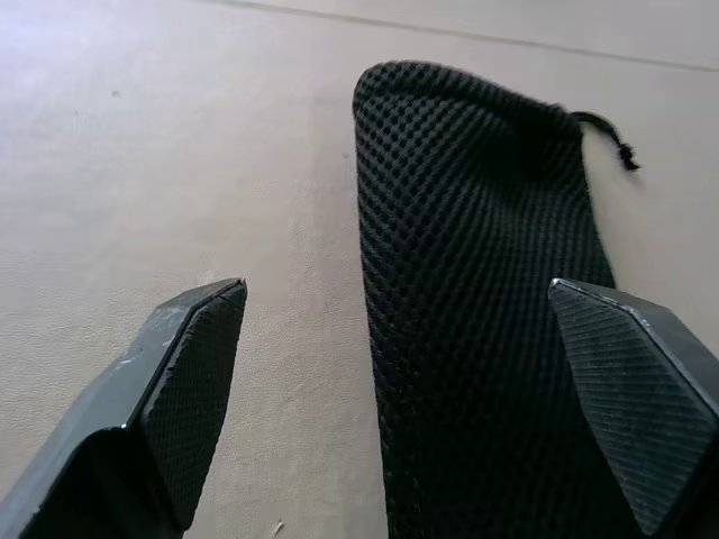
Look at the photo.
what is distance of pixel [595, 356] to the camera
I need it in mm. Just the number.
84

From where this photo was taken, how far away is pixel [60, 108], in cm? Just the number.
15.5

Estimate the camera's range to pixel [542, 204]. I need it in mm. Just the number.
165

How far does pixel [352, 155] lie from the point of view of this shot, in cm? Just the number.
17.0

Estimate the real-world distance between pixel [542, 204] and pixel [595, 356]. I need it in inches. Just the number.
3.7

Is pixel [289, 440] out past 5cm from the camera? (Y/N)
Y

